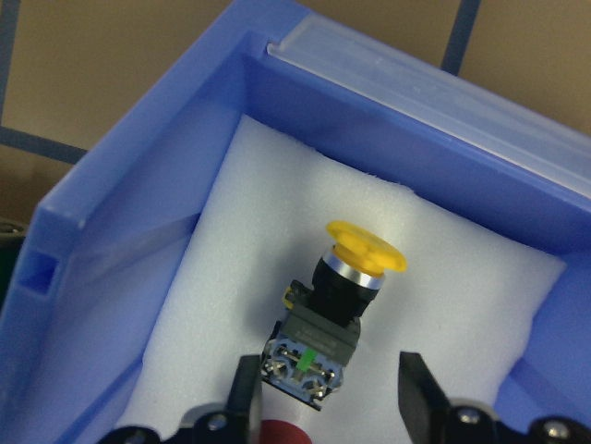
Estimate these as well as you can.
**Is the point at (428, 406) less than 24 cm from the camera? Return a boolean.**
True

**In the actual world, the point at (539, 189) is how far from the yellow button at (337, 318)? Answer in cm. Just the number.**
10.1

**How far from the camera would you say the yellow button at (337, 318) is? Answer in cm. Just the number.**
19.2

